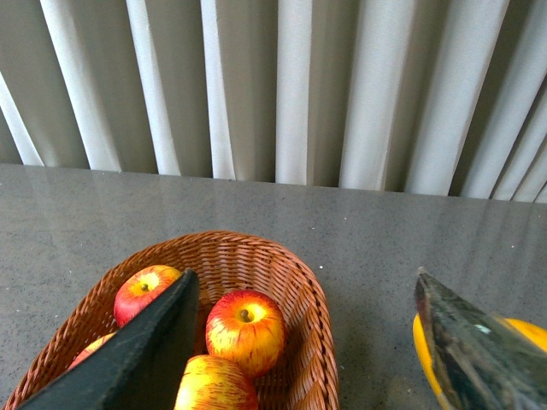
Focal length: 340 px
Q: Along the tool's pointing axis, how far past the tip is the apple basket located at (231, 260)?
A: Around 9.8 inches forward.
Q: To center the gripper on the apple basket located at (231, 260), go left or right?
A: Should be left.
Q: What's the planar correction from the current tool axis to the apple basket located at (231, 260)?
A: Move the gripper 2.3 inches left and 7.5 inches down.
